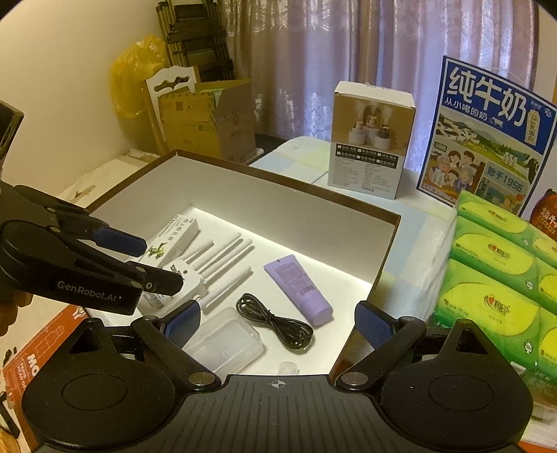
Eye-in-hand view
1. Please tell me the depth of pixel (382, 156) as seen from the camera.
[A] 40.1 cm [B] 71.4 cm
[A]
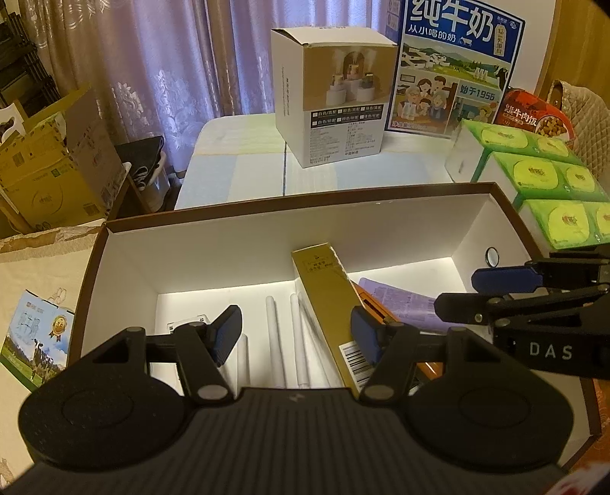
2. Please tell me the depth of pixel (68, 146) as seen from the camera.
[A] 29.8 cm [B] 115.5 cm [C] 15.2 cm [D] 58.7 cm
[D]
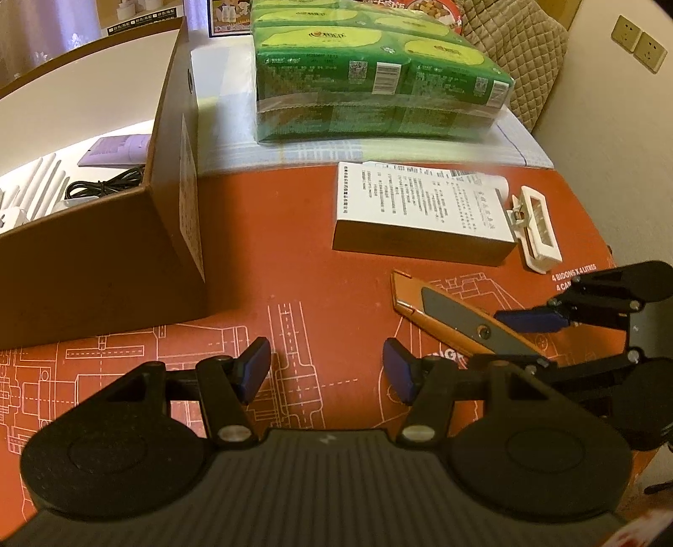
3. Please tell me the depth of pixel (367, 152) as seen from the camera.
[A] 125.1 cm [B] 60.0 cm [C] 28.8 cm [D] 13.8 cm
[C]
